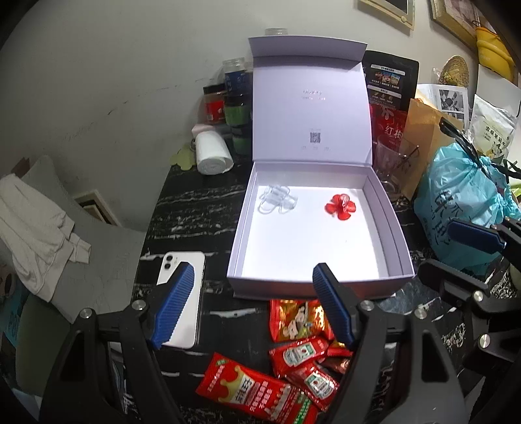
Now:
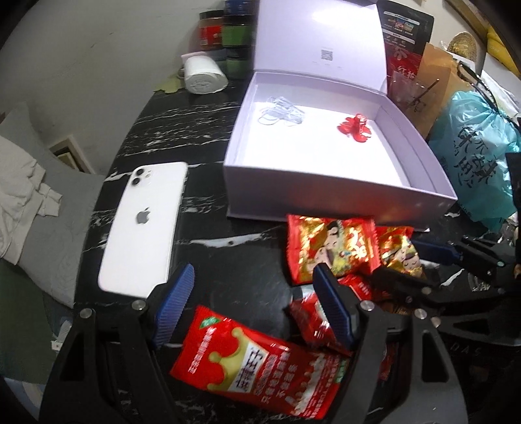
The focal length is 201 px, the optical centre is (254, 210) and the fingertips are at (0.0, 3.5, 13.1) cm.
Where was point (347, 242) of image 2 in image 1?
[310, 317]
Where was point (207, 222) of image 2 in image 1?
[220, 300]
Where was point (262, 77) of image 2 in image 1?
[260, 167]
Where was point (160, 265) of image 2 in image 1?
[190, 328]
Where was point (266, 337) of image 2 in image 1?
[255, 372]
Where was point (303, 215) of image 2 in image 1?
[283, 298]
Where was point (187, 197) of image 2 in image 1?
[205, 280]
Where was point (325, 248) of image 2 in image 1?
[295, 320]
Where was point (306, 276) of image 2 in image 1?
[282, 338]
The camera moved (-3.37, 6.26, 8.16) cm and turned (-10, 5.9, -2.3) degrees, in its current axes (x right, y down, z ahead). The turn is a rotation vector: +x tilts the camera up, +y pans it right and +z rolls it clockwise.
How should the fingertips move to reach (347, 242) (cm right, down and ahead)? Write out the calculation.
Match in image 1: (310, 317)
Lens distortion: significant, but it mostly cancels in the depth
Corrected for the turn = (310, 317) rotated by (10, -5.9, 2.3) degrees = (282, 275)
Disparity in x = 282 - 347 = -65 px
Pixels from centre = 282 - 254 = 28 px
Depth = (focal length × move right - pixels from centre × move ahead) / disparity = (201 × (-3.37) - 28 × 8.16) / (-65) = (-677.37 - 228.48) / (-65) = -905.85 / (-65) = 13.9 cm
Right of the camera ≈ 7.0 cm
Down from the camera ≈ 2.4 cm
Offset = (right, down, depth) - fingertips = (7.0, 2.4, 13.9) - (0.0, 3.5, 13.1) = (7.0, -1.1, 0.8) cm
Between the fingers? no
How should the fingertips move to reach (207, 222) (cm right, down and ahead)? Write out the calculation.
Match in image 1: (220, 300)
Lens distortion: too large to triangulate
Depth ≈ 17.6 cm
Right of the camera = (x - centre x) × depth / focal length = (207 - 254) × 17.6 / 201 = -4.1 cm
Down from the camera = (y - centre y) × depth / focal length = (222 - 210) × 17.6 / 201 = 1.1 cm
Offset = (right, down, depth) - fingertips = (-4.1, 1.1, 17.6) - (0.0, 3.5, 13.1) = (-4.1, -2.4, 4.5) cm
Between the fingers? no
